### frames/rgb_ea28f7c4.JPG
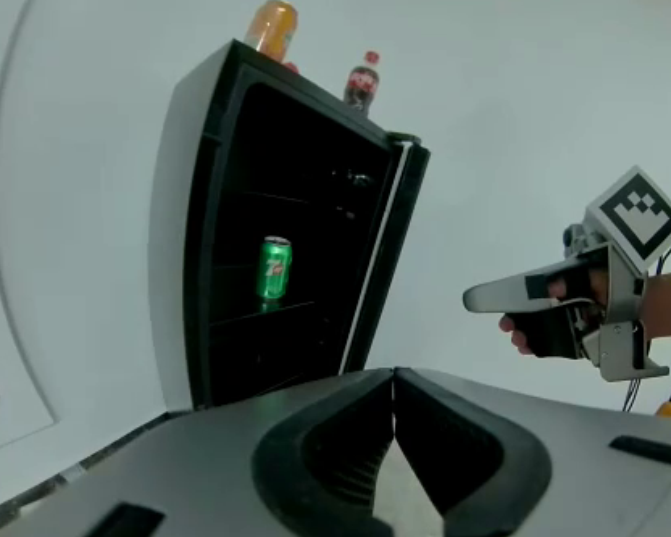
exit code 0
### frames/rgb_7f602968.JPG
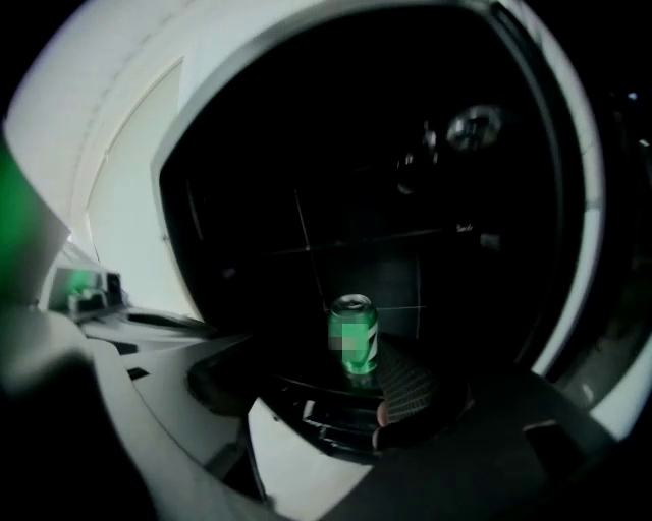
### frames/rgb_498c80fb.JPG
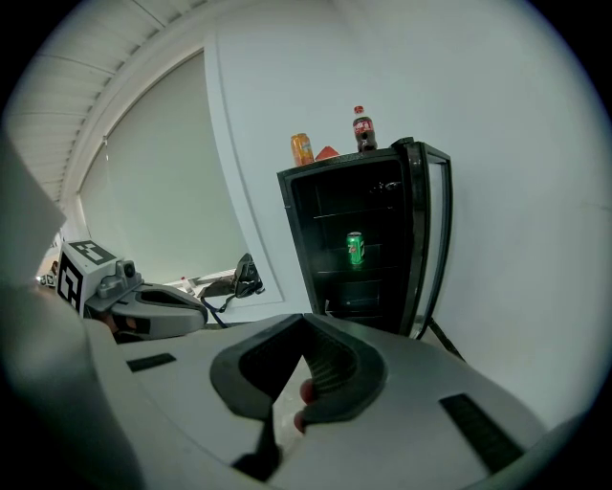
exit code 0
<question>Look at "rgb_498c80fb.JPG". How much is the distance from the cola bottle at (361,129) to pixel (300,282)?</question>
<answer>Approximately 87 cm.</answer>
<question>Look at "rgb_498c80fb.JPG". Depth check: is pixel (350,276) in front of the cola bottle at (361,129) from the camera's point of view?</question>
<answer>No.</answer>
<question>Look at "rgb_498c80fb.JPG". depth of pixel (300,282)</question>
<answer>Close to 94 cm.</answer>
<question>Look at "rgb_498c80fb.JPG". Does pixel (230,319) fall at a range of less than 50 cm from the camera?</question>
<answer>No.</answer>
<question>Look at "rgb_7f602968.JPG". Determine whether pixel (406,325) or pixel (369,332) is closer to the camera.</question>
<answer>The nearer one is pixel (369,332).</answer>
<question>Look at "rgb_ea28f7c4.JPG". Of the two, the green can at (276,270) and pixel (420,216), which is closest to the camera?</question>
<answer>The green can at (276,270) sits closer.</answer>
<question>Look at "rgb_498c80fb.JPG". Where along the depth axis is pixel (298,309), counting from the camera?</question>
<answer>104 cm.</answer>
